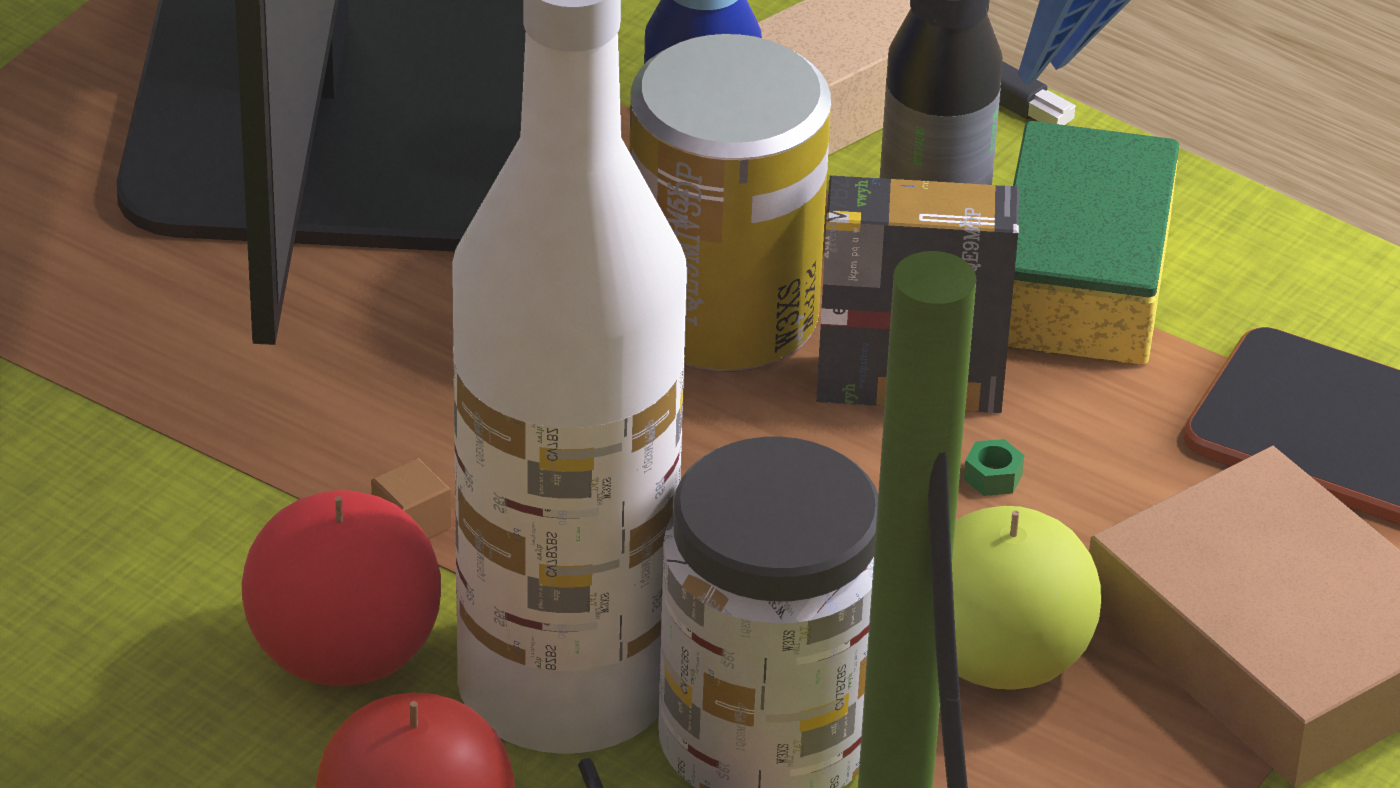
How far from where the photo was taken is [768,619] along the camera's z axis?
1487 millimetres

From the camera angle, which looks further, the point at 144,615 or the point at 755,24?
the point at 755,24

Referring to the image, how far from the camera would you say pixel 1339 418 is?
1.70 meters

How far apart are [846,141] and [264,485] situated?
0.989ft

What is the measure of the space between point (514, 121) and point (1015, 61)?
1168 mm

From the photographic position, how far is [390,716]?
1.50 meters

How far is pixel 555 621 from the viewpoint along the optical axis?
1.53 metres

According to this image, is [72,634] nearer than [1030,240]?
Yes

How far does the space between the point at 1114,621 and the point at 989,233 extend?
0.15m

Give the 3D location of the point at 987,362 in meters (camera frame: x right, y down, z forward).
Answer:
(0.107, -0.012, 1.693)

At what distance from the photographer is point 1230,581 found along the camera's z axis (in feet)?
5.24

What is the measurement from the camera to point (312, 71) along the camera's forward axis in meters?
1.65

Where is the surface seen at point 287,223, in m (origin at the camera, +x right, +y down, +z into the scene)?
(-0.145, -0.060, 1.596)

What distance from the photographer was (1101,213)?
1.74 m

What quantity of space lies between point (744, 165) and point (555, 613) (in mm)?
212

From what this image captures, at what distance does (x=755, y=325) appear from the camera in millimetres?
1706

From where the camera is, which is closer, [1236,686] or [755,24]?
[1236,686]
